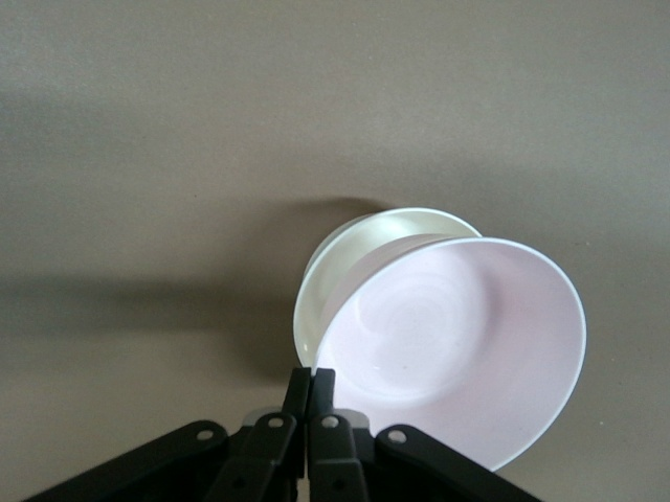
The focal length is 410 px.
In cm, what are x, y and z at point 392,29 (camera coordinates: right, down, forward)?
(2.8, -11.7, 20.8)

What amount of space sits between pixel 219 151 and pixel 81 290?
0.101m

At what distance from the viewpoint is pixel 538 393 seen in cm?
18.0

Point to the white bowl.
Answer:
(333, 274)

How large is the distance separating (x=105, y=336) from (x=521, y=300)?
21.2cm

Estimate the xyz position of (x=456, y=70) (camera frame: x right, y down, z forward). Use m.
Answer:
(0.065, -0.102, 0.222)

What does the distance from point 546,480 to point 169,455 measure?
0.336 m

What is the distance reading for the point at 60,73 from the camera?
0.180 m

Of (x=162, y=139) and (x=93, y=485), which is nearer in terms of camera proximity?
(x=93, y=485)

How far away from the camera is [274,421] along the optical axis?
118mm

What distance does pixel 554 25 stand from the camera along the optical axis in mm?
228

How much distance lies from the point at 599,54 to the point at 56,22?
11.26 inches

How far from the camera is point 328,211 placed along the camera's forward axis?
0.226 metres

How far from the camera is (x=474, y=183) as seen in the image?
242 mm

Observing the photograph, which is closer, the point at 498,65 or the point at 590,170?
the point at 498,65

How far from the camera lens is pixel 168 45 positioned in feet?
0.613

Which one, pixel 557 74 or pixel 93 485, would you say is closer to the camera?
pixel 93 485

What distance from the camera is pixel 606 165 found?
261 millimetres
